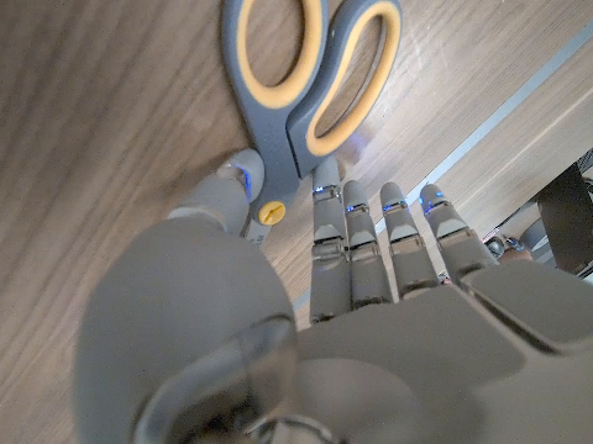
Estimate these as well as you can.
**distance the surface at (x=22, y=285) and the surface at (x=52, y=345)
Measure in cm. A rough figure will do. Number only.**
6

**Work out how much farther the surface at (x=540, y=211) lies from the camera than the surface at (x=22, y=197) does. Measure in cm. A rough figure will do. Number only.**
62

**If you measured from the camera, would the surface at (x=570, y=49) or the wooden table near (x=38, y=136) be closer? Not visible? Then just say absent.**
wooden table near (x=38, y=136)

